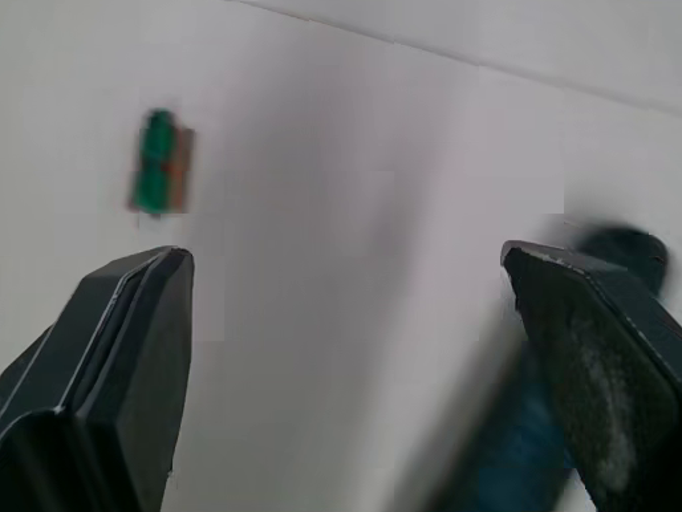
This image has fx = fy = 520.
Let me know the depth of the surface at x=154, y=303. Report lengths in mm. Maybe 72 millimeters.
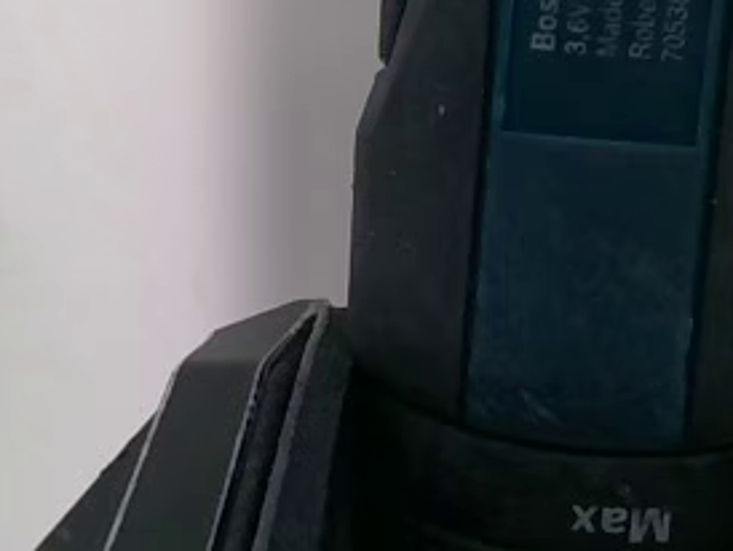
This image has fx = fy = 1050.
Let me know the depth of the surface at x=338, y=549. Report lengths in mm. Maybe 73 millimeters.
